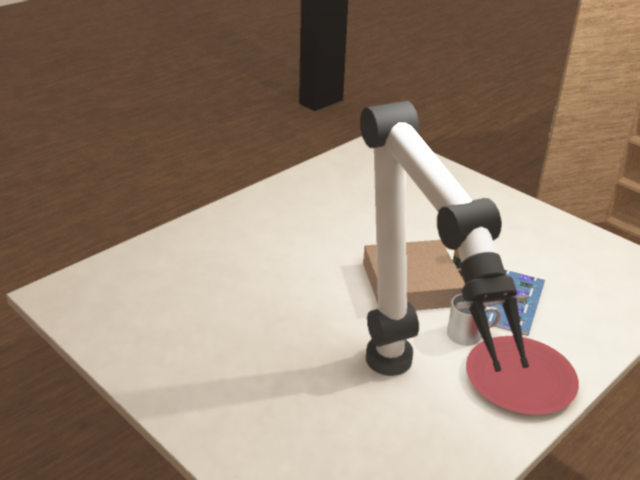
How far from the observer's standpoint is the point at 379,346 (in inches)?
61.56

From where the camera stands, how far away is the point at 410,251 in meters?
1.87

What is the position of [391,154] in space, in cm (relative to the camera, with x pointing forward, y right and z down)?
(141.1, 13.0, -15.5)

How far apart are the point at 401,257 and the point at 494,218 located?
257 millimetres

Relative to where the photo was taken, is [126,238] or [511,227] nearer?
[511,227]

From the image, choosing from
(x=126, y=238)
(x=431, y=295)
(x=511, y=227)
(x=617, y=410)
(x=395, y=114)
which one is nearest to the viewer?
(x=395, y=114)

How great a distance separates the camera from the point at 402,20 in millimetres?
5291

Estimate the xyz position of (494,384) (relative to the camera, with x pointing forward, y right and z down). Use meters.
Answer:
(1.584, 0.356, 0.295)

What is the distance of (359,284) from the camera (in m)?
1.85

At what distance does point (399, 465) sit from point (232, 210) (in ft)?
3.05

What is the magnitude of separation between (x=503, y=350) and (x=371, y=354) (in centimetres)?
29.3

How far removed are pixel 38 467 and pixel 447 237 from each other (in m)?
1.43

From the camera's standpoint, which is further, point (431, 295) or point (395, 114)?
point (431, 295)

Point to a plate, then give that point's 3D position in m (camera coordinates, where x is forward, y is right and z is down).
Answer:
(523,385), at (1.584, 0.415, 0.297)

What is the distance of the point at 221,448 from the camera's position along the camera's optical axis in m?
1.43

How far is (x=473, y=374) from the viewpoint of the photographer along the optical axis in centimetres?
159.2

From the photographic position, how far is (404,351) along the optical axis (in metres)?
1.61

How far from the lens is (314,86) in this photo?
13.058ft
